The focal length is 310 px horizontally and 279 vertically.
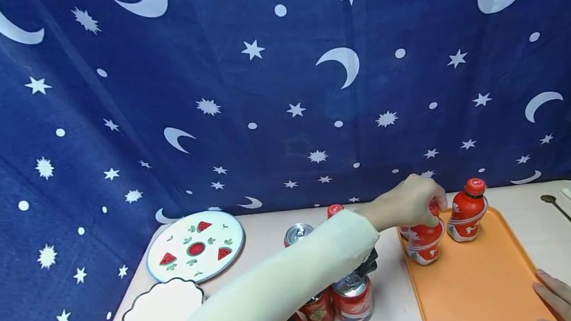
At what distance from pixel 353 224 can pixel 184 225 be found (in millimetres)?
517

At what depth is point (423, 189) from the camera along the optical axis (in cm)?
41.1

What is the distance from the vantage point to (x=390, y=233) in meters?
0.637

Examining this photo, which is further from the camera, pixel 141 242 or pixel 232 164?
pixel 141 242

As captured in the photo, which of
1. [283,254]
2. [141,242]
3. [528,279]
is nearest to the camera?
[283,254]

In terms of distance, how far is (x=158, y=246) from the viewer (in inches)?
29.01

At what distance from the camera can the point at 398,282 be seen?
0.554 metres

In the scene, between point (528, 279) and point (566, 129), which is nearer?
point (528, 279)

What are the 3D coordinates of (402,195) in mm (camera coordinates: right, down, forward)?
(160, 52, 412)

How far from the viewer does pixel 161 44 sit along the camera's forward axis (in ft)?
1.437

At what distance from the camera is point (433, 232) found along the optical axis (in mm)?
492

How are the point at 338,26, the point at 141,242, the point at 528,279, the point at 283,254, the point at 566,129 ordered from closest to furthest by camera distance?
the point at 283,254
the point at 338,26
the point at 528,279
the point at 566,129
the point at 141,242

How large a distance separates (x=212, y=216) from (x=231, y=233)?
0.083 m

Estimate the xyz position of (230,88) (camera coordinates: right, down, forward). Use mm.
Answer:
(-77, -114, 476)

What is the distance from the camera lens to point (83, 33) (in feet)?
1.506

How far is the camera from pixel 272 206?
0.741m

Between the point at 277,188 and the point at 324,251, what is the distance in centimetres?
32.1

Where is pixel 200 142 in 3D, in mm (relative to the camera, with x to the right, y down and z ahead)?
(-145, -34, 573)

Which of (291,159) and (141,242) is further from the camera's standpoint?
(141,242)

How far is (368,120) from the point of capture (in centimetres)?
51.7

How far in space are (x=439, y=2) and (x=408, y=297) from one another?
1.675ft

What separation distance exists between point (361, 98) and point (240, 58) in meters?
0.186

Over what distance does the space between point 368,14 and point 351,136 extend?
21.4 cm
